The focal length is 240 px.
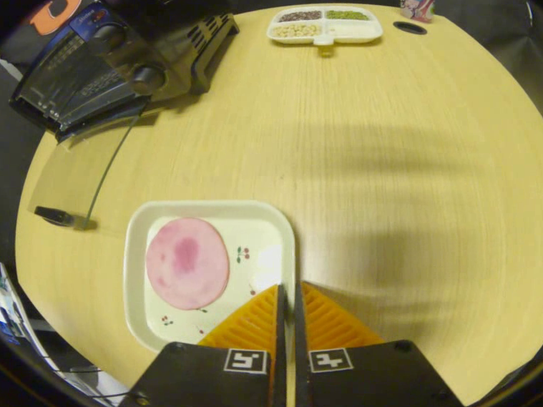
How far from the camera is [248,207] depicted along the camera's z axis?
15.5 centimetres

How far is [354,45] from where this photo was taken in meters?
0.199

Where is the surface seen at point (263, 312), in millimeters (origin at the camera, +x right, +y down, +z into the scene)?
(-5, 66, 108)

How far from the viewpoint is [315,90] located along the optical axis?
187mm

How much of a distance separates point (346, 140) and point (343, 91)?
65 millimetres

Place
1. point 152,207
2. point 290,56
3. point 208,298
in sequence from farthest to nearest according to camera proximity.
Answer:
1. point 290,56
2. point 152,207
3. point 208,298

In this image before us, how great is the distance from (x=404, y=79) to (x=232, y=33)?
284 millimetres

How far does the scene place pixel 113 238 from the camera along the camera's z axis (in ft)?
0.652

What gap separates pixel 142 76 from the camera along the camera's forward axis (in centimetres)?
15.9

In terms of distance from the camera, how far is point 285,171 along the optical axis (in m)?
0.169

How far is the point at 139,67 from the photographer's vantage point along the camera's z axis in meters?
0.154

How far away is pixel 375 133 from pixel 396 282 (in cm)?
12.8

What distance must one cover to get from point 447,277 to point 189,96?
0.322 meters

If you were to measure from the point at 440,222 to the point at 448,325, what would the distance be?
8.9 cm

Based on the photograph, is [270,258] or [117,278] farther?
[117,278]

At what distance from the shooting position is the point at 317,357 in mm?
63

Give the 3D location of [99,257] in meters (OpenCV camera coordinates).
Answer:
(-0.200, 0.072, 0.198)

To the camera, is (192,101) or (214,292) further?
(192,101)

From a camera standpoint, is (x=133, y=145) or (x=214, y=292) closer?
(x=214, y=292)

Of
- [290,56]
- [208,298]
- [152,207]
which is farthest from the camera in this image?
[290,56]

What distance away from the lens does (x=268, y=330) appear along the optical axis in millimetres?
91

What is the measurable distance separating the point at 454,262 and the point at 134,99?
1.225 ft

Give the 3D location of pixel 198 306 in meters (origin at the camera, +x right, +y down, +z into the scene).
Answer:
(-0.056, 0.087, 0.148)
